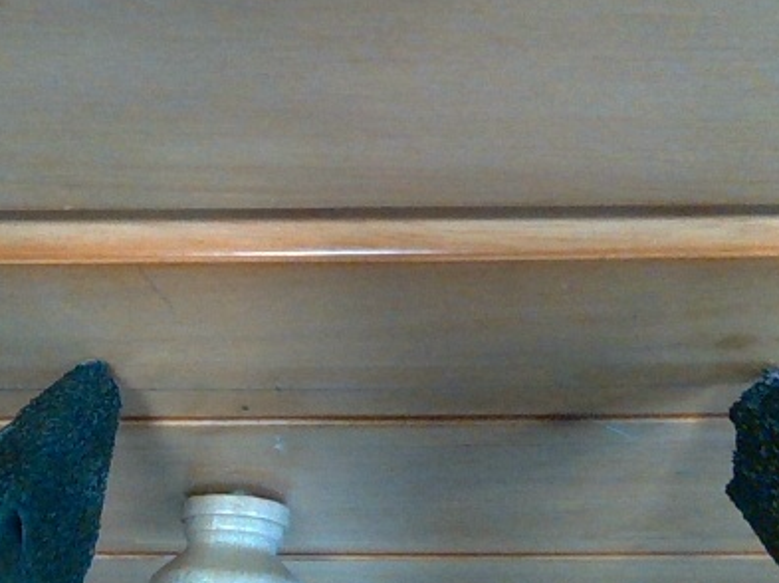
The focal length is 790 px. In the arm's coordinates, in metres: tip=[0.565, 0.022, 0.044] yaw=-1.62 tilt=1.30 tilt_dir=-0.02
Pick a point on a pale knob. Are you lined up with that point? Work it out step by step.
Pale knob: pixel (230, 564)
Where the gripper would land if lowered vertically: (410, 385)
Offset right in the picture ≈ -0.030 m
Offset up in the picture ≈ -0.007 m
Picture right, in the arm's axes = (cos(yaw), sin(yaw)) = (cos(-1.62), sin(-1.62)) = (-0.049, -0.999)
Picture up, in the arm's axes = (-sin(yaw), cos(yaw)) = (0.999, -0.049)
Move = offset right · picture right + offset up · picture up = -0.030 · (-0.049, -0.999) + (-0.007) · (0.999, -0.049) = (-0.006, 0.030) m
New position = tip + move = (0.565, 0.022) + (-0.006, 0.030) = (0.559, 0.052) m
Distance to move = √((-0.006)² + 0.030²) = 0.031 m
Lined up (within 0.02 m)? 0.031 ≥ 0.02, so no
